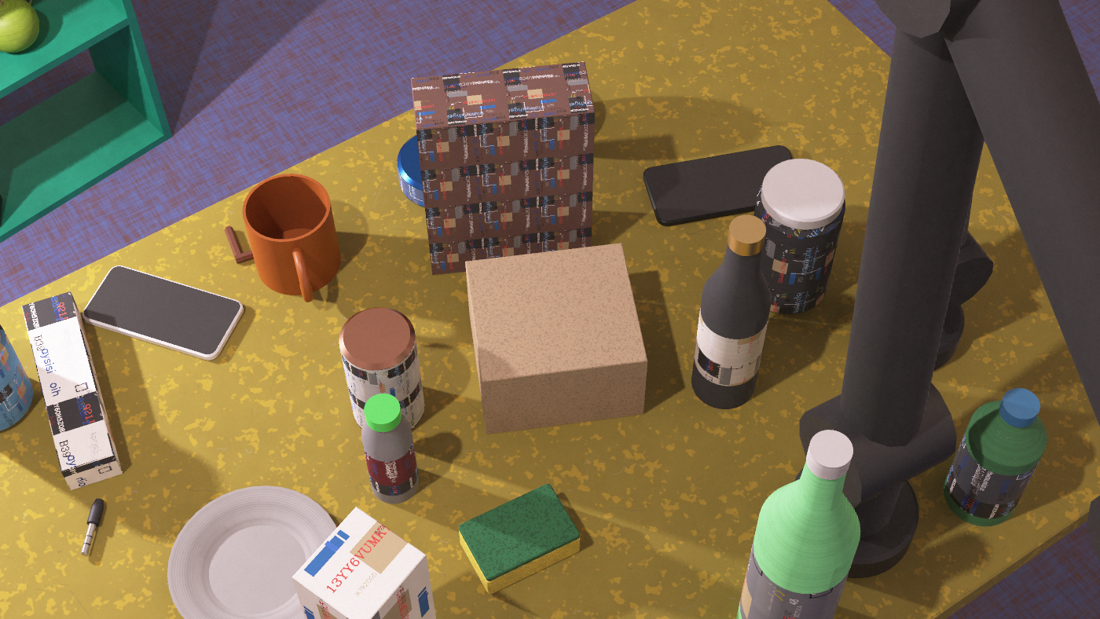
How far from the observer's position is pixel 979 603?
203.4 cm

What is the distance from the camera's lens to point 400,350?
4.372 feet

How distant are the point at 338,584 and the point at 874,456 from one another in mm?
421

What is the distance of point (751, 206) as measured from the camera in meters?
1.570

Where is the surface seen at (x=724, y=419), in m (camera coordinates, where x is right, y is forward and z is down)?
(0.161, 1.433, 0.102)

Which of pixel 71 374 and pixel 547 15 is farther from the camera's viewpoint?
pixel 547 15

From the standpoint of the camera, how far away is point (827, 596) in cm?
118.3

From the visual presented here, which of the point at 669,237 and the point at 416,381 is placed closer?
the point at 416,381

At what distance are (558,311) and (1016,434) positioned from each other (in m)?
0.407

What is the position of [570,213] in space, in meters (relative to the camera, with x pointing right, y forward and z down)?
(0.020, 1.480, -0.092)

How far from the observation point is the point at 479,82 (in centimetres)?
139.0

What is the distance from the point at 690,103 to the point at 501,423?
453 millimetres

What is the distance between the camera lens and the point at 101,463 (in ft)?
4.524

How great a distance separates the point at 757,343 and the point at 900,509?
187mm

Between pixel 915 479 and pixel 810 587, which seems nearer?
pixel 810 587

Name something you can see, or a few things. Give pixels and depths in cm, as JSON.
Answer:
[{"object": "box", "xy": [505, 162], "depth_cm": 140.8}, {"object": "can", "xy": [382, 361], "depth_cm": 132.6}]

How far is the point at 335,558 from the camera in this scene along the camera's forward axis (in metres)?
1.127

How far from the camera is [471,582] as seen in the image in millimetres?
1340
